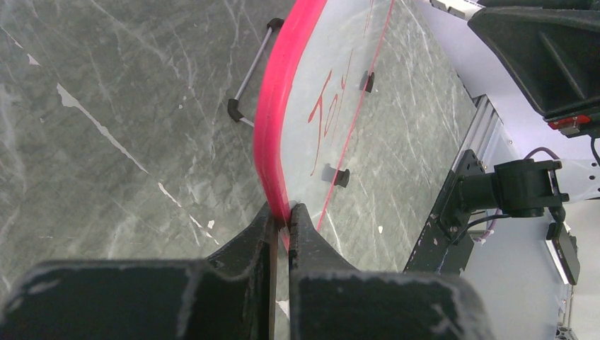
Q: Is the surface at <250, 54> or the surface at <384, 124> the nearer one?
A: The surface at <250, 54>.
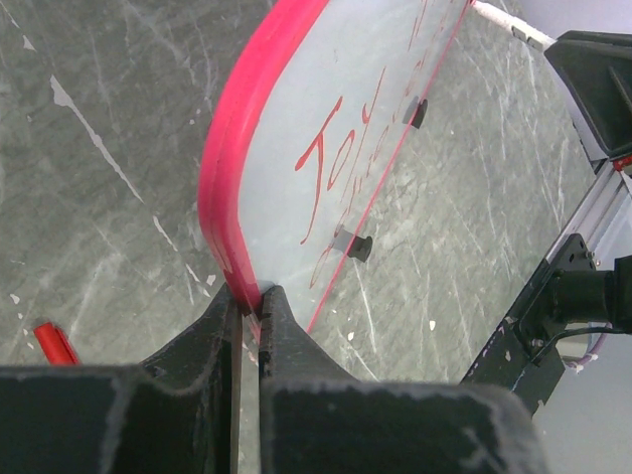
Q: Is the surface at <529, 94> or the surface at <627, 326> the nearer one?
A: The surface at <627, 326>.
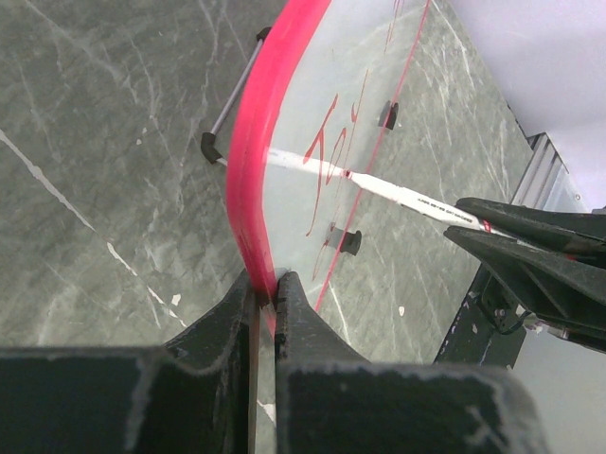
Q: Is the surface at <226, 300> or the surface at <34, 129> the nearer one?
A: The surface at <226, 300>.
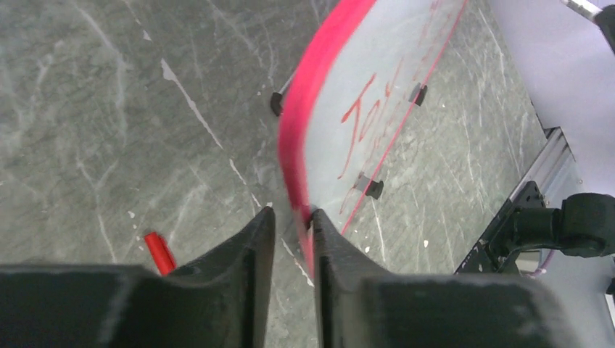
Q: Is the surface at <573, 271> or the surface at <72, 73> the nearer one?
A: The surface at <72, 73>.
